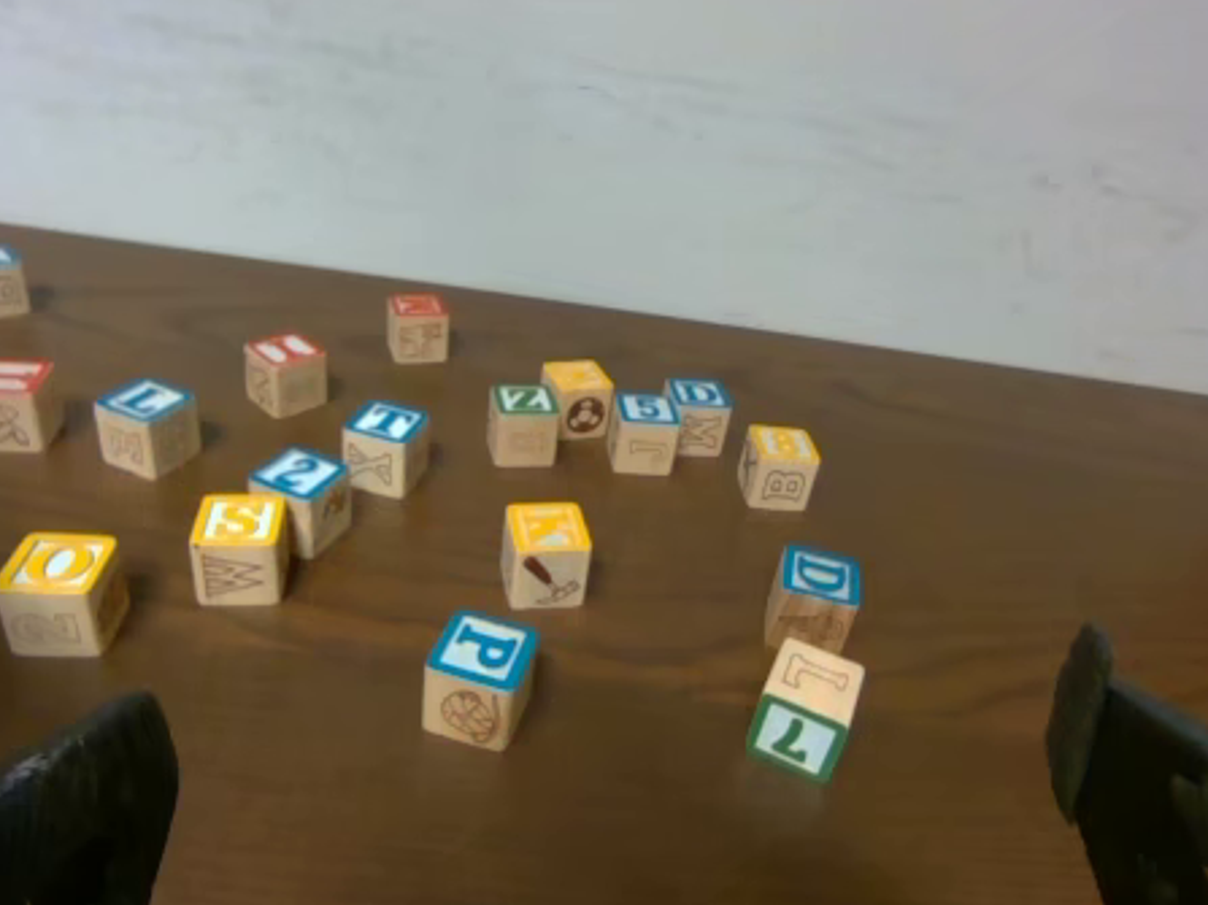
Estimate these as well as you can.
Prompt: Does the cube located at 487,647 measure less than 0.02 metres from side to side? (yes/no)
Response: No.

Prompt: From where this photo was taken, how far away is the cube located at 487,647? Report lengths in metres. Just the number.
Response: 0.287

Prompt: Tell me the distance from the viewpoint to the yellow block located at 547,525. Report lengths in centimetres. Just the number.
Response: 34.4

